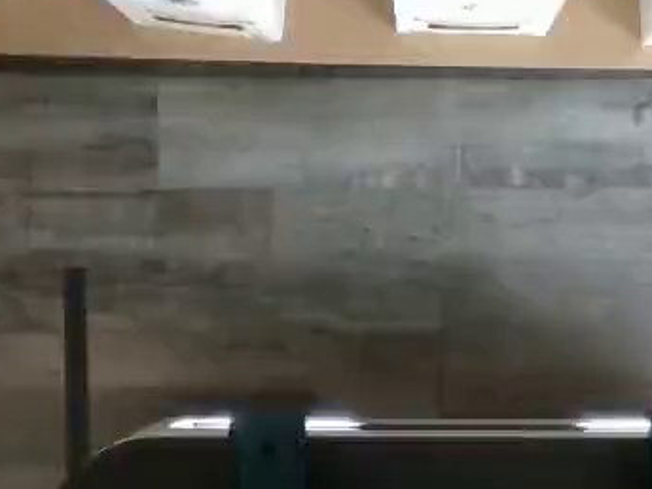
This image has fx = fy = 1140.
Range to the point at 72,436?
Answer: 101.0 cm
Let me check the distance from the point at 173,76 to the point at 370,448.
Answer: 47.2 cm
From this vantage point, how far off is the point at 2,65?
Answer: 102.5 cm
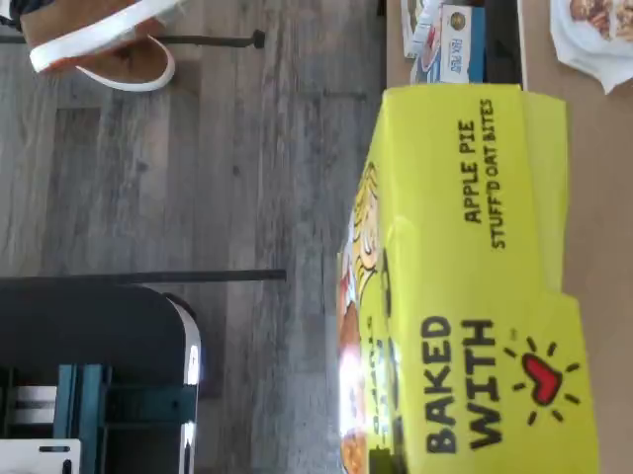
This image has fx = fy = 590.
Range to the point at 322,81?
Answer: 114.9 cm
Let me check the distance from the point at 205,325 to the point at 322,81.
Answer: 51.1 cm
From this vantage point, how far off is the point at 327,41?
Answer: 117.0 cm
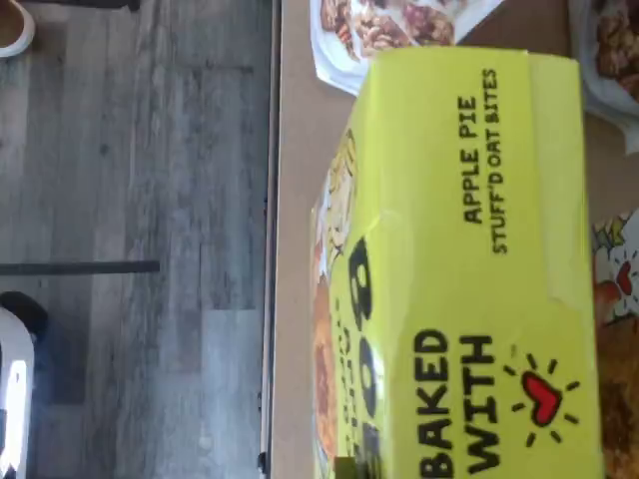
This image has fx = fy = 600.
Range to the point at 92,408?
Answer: 93.3 cm
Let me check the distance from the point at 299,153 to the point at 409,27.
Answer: 8.5 cm
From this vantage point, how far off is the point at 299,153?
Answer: 28.4 cm
